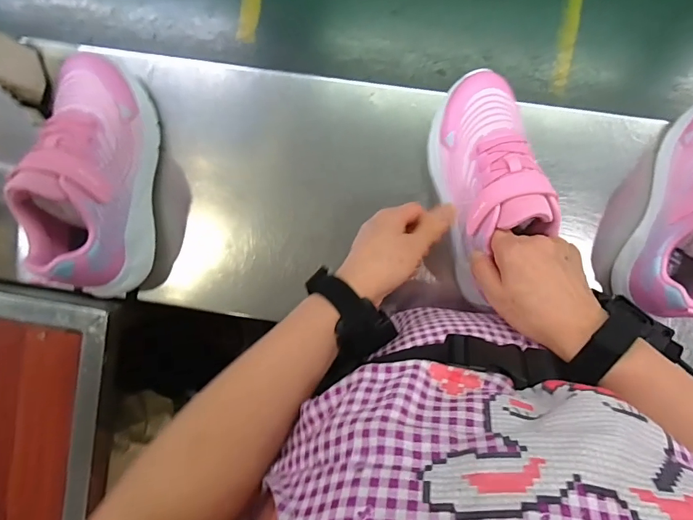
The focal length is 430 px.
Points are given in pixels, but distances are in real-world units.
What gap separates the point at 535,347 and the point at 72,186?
0.408m

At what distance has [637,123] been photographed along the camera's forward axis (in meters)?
0.419

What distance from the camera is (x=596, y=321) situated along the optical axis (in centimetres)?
29.4

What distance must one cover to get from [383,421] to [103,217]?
329mm

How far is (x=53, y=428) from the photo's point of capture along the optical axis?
513 millimetres

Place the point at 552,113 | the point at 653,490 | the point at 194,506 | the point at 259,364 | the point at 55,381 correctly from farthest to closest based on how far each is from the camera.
the point at 55,381
the point at 552,113
the point at 259,364
the point at 194,506
the point at 653,490

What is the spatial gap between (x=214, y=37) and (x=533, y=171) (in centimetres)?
38.4

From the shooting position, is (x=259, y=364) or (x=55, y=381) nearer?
(x=259, y=364)

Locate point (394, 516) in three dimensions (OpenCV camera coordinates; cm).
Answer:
(2.1, 10.8, 17.9)

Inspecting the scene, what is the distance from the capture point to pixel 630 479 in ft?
0.606

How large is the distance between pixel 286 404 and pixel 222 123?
0.330 meters

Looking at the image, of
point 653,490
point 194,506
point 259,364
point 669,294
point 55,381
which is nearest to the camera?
point 653,490

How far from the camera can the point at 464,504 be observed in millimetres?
179

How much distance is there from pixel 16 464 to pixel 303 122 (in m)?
0.511

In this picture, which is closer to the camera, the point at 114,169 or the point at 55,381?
the point at 114,169

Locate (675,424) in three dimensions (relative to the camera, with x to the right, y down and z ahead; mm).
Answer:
(204, 102, 250)

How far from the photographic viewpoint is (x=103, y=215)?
0.411 metres

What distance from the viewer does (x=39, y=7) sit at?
51.4cm

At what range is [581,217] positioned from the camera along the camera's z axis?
43.1 cm

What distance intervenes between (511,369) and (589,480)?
4.29 inches

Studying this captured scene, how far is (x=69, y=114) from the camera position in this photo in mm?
431

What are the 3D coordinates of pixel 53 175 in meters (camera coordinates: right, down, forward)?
(-0.250, -0.072, 0.387)
